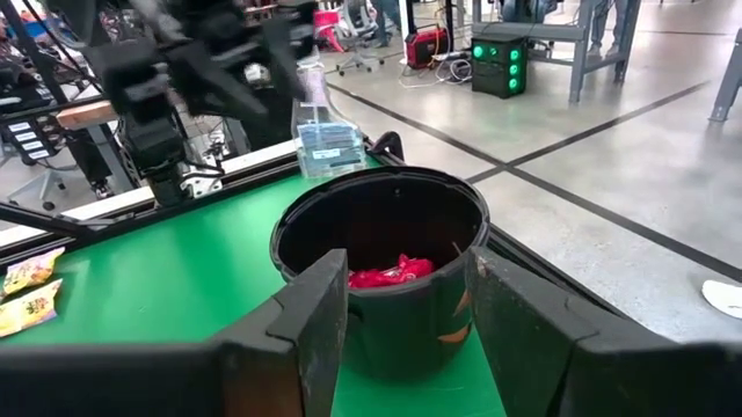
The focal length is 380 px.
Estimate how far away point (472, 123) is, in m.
2.936
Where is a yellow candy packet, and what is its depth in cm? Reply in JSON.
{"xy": [27, 312], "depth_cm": 46.4}
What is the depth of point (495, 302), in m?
0.086
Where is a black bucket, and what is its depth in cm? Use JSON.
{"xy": [387, 212], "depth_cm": 39.7}
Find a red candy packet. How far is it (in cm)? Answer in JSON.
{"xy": [383, 277], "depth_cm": 38.0}
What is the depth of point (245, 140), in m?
2.122
